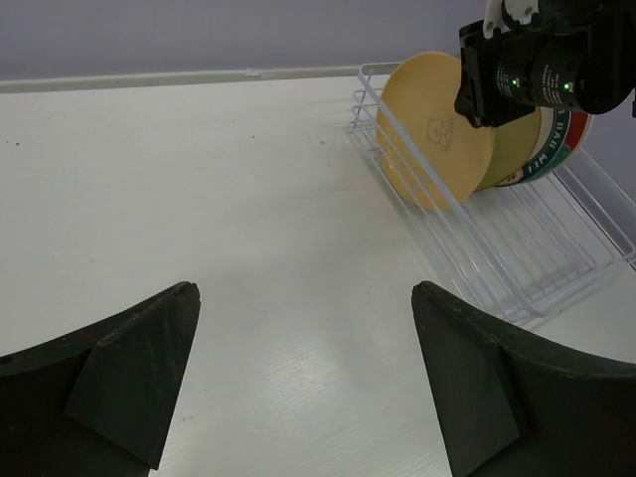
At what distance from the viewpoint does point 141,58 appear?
22.27 inches

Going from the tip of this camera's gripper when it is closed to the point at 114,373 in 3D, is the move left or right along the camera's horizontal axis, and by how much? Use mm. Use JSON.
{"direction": "left", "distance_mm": 42}

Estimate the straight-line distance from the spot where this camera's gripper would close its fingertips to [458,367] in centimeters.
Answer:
6.5

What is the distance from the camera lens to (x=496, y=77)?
1.201 feet

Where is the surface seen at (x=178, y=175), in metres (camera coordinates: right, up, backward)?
(-0.183, 0.088, -0.499)

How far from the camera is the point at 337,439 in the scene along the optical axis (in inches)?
15.25

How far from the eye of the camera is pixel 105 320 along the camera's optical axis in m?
0.102

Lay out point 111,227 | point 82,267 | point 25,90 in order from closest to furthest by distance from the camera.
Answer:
point 82,267 → point 111,227 → point 25,90

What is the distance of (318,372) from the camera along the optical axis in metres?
0.419

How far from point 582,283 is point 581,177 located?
265 millimetres

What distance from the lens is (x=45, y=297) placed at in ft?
1.244

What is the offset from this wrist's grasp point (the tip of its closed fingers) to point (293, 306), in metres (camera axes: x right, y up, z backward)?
(-0.026, -0.056, -0.301)

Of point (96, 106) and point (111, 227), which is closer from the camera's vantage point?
point (111, 227)

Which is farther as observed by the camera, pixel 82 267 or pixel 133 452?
pixel 82 267

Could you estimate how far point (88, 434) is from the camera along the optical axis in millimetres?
80

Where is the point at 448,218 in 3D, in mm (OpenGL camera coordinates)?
(198, 40, -601)

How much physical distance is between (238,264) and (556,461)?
41.6cm

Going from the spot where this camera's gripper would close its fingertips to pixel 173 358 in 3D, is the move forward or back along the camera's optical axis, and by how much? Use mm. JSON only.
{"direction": "back", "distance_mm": 26}

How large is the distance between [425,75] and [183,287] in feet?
1.548

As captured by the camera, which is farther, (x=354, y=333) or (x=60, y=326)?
(x=354, y=333)

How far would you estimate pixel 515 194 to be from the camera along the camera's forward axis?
682 mm

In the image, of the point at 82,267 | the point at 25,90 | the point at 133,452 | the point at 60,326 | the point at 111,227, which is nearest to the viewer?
the point at 133,452

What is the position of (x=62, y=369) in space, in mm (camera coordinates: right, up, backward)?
(-48, -23, -72)

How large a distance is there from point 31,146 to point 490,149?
1.792 feet

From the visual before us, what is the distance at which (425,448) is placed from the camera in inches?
16.14

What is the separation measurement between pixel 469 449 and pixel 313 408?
0.326 meters

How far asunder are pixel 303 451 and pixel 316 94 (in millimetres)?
543
